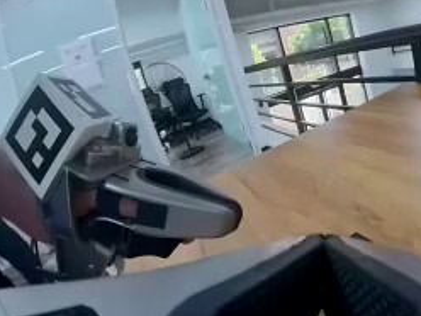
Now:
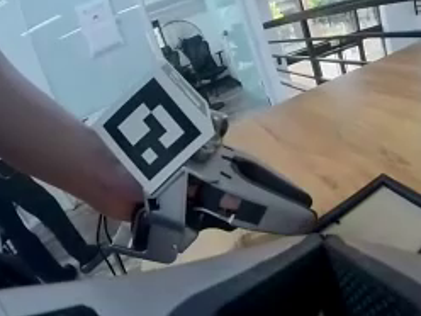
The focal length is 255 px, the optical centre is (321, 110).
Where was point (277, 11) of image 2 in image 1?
[259, 53]
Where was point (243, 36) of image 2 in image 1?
[224, 79]
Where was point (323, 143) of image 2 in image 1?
[300, 199]
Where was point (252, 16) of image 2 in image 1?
[233, 60]
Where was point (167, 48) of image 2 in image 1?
[148, 90]
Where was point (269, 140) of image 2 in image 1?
[247, 195]
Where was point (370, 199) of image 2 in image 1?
hidden
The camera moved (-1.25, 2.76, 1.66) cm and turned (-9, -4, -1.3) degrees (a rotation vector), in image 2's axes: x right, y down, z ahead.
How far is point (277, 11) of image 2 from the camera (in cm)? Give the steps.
Same point in image 1: (259, 53)
Lens distortion: too large to triangulate
Depth: about 524.9 cm
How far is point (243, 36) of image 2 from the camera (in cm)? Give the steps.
Same point in image 1: (224, 79)
Lens distortion: small
Without the rotation = (224, 79) rotated by (9, 4, 1.3) degrees = (242, 36)
Disparity in x = 242 - 243 = -1 px, too small to triangulate
Depth: about 267.8 cm
